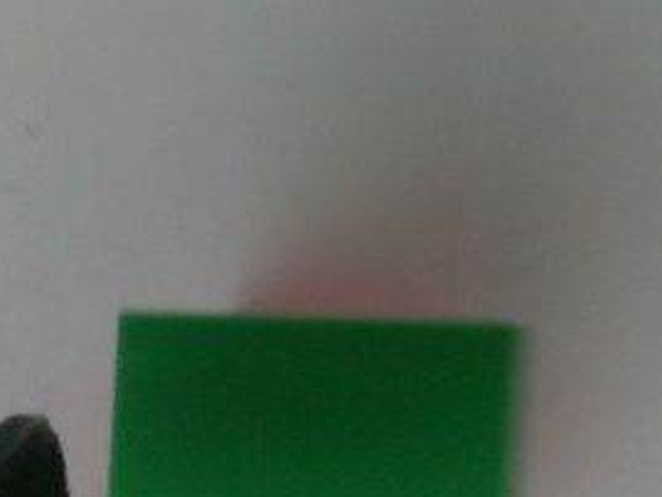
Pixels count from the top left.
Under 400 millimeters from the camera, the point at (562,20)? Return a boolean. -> true
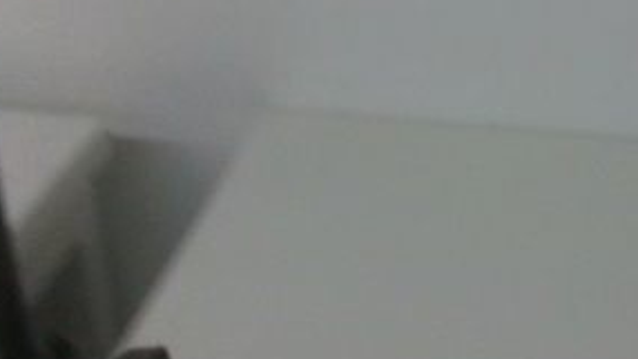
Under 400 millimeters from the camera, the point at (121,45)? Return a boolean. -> false
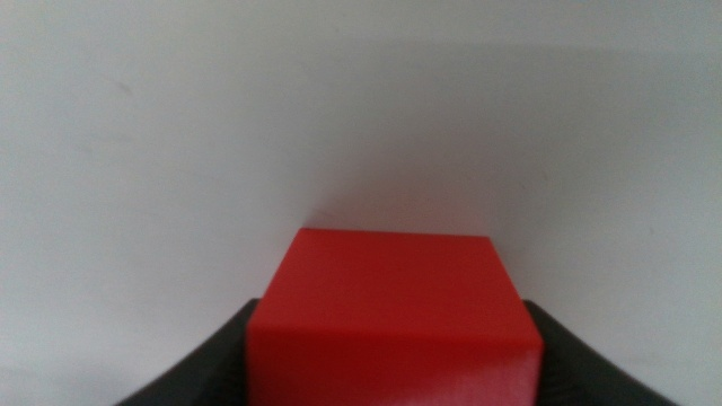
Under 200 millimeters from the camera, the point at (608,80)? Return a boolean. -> true
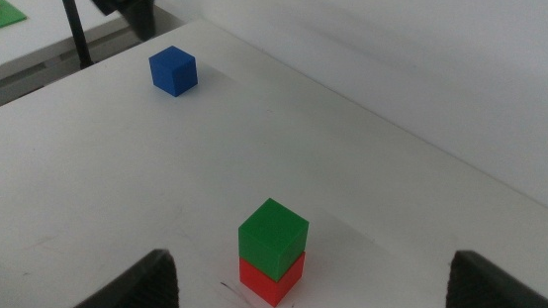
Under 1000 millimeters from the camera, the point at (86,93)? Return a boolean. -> true
